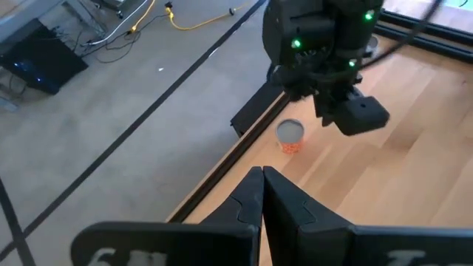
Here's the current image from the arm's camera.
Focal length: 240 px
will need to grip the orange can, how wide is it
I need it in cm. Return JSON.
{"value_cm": 5.8}
